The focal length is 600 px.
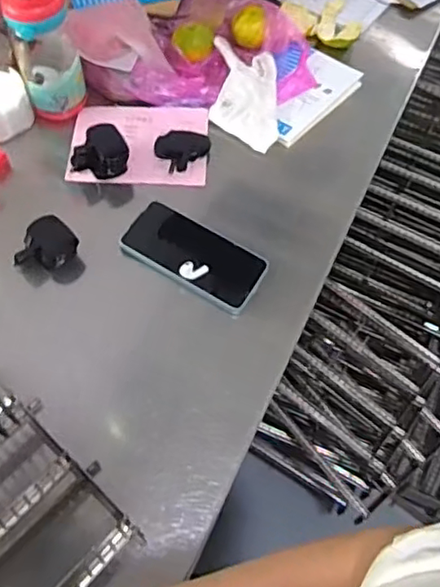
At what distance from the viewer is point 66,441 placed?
3.473 feet

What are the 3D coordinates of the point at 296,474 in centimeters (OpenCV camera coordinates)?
(16.0, 37.8, 130.4)

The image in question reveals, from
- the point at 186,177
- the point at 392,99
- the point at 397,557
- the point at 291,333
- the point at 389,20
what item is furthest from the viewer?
the point at 389,20

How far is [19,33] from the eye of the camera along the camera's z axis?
2.178ft

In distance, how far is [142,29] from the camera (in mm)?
794

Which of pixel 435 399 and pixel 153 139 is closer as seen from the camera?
pixel 153 139

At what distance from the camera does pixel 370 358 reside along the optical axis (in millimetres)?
1183

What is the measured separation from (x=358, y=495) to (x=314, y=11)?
912 millimetres

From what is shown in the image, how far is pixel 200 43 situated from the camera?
2.733ft

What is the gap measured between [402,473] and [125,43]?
988 millimetres

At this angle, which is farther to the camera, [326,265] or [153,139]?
[153,139]

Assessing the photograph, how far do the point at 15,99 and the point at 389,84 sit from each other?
0.52m

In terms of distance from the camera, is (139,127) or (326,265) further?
(139,127)

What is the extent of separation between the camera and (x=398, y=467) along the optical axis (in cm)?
127.8

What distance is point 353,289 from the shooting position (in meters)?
1.19

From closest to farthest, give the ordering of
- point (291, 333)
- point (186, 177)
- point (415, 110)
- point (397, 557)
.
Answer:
point (397, 557) → point (291, 333) → point (186, 177) → point (415, 110)

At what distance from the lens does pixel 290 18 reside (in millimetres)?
850

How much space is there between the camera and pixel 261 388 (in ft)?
2.08

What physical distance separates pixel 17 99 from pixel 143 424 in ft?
1.98

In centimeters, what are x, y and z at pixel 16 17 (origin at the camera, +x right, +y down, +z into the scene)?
(-22.8, -30.9, 65.0)

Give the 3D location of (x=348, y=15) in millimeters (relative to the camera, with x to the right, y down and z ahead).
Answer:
(199, -430, 907)

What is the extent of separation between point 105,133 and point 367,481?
2.777 ft

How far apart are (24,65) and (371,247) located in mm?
715
